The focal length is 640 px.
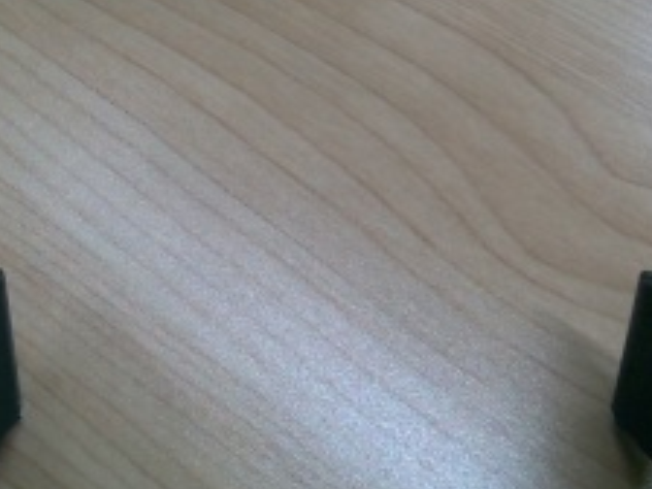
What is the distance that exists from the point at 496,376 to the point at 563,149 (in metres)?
0.048

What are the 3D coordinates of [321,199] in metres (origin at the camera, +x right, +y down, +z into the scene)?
(-0.001, -0.008, 0.116)

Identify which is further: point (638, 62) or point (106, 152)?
point (638, 62)

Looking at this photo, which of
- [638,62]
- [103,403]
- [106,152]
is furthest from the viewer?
[638,62]

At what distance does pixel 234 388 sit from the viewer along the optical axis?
98 mm

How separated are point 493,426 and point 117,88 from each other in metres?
0.093

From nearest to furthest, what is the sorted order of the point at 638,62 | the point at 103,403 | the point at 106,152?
the point at 103,403, the point at 106,152, the point at 638,62

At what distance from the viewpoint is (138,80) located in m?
0.125

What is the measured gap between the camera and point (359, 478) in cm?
9.4

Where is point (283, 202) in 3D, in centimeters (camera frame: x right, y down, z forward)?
(-0.8, -0.8, 11.5)

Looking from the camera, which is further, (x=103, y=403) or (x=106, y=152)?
(x=106, y=152)

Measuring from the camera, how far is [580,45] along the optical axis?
139 mm

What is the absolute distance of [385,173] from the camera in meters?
0.120

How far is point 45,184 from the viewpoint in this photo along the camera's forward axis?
0.112m

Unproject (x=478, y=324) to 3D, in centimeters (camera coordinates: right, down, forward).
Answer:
(2.5, 1.3, 10.7)

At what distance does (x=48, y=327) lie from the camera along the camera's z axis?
10.0 centimetres

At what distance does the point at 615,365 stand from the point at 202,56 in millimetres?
95

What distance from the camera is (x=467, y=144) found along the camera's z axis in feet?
0.407

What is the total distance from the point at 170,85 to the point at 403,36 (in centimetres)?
5.0

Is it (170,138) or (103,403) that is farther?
(170,138)

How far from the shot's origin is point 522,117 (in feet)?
0.421

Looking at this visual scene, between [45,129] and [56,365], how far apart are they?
0.157 ft

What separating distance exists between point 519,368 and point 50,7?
4.66 inches
